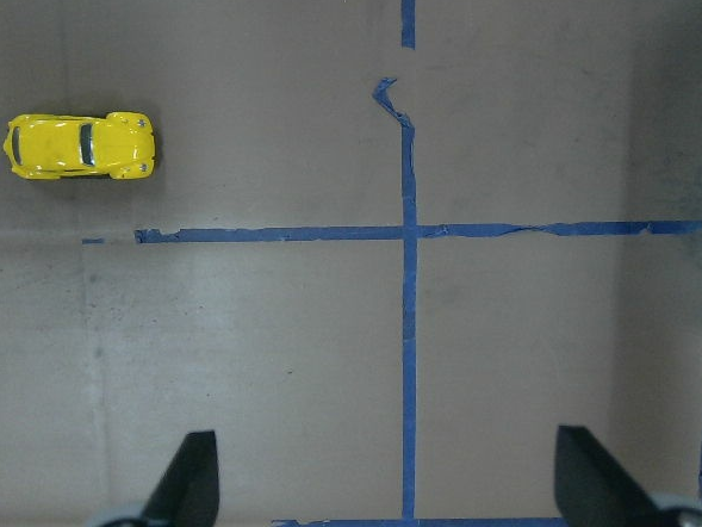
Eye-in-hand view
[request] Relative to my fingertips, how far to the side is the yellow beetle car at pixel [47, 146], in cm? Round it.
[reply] Left: 21 cm
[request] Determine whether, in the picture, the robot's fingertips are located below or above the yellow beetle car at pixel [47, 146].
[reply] Below
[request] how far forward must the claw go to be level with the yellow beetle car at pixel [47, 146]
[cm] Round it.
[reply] 23 cm
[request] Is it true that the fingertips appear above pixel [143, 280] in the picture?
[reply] No
